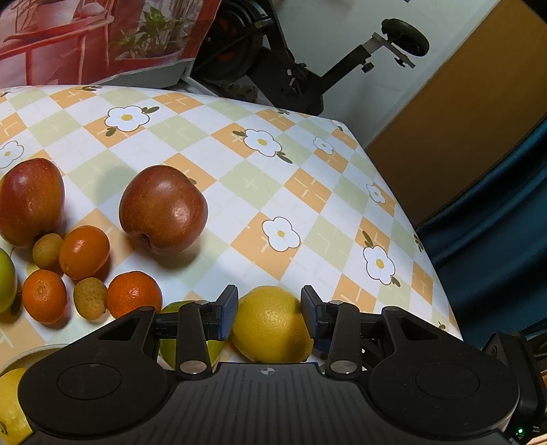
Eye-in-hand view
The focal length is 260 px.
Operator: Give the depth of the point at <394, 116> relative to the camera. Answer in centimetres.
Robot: 62.8 cm
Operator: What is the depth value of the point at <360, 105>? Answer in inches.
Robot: 43.3 in
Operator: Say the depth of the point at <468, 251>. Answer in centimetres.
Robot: 52.8 cm
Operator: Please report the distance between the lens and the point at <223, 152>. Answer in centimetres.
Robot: 27.7 cm
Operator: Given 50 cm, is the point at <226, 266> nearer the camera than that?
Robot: Yes
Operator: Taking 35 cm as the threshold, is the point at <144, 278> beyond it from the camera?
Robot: No
